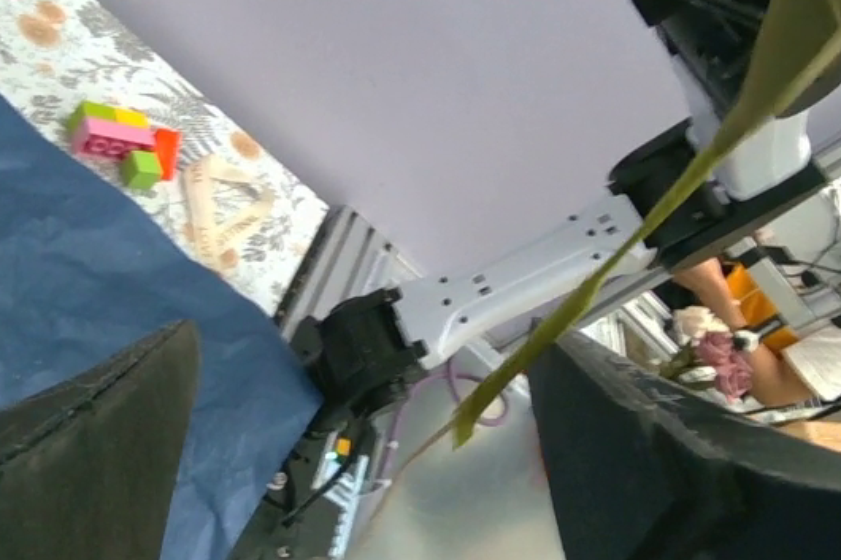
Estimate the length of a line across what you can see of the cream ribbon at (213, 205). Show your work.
Physical span: about 9.1 cm
Edges: (181, 175), (248, 237)
Span in pixels = sqrt((248 - 181)^2 + (237 - 175)^2) = 91 px
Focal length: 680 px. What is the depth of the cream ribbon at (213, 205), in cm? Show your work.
Distance from the camera = focal length * physical span / span in pixels = 680 * 9.1 / 91 = 68.0 cm
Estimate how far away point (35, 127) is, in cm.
58.7
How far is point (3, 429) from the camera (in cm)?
8.4
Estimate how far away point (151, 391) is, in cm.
11.6
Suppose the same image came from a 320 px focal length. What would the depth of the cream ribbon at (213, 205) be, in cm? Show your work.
Distance from the camera = focal length * physical span / span in pixels = 320 * 9.1 / 91 = 32.0 cm
